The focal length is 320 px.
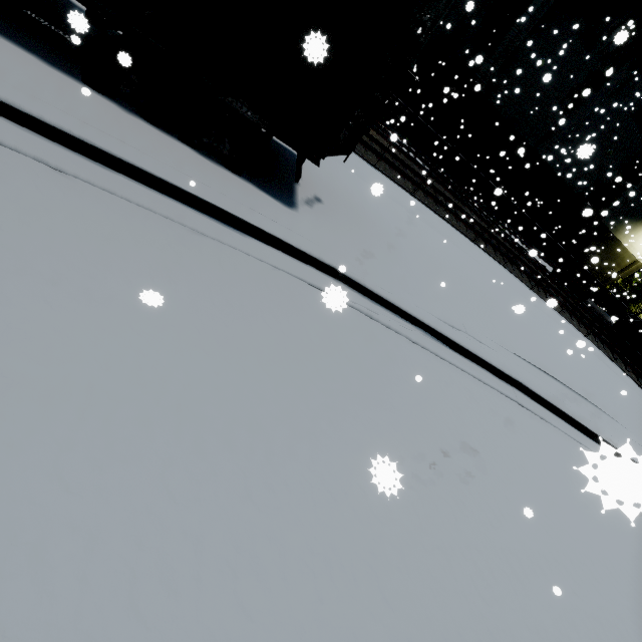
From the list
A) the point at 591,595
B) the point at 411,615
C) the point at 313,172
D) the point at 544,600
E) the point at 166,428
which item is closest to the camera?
the point at 166,428

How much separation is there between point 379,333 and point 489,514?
2.78 meters

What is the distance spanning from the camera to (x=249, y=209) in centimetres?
466

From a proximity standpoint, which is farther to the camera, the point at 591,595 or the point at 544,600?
the point at 591,595

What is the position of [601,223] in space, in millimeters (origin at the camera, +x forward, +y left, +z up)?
(29922, -26135, 9117)

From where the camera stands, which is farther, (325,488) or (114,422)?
(325,488)

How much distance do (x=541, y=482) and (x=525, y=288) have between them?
1203cm

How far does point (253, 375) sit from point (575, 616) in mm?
4765

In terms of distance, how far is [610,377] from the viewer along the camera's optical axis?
41.2 feet

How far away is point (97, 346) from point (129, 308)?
0.48 meters

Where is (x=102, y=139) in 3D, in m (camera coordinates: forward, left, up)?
(3.73, 2.53, 2.10)

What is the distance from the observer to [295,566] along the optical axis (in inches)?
96.1

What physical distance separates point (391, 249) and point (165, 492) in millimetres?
6326

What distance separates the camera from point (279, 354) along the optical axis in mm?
3691

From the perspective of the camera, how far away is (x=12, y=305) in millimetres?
2422

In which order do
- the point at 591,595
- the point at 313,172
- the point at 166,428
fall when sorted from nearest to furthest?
1. the point at 166,428
2. the point at 591,595
3. the point at 313,172

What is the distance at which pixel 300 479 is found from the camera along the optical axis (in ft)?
9.50

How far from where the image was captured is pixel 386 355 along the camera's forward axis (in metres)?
4.93

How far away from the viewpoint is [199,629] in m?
1.94

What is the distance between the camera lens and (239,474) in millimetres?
2615

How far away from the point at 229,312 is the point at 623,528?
8019 mm

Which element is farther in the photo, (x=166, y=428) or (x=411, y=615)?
(x=411, y=615)

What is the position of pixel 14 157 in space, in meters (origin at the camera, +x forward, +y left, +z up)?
(3.25, 3.10, 1.65)
